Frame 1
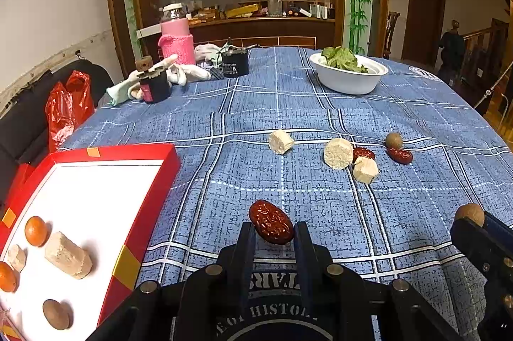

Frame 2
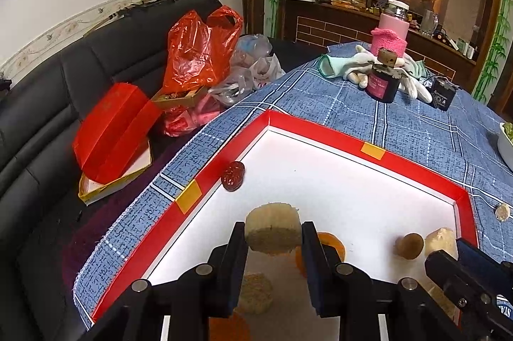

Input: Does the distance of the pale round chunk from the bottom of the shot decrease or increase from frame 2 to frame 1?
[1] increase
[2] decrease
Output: 1
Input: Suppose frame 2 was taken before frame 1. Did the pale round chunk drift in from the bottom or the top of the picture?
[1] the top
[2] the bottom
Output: 2
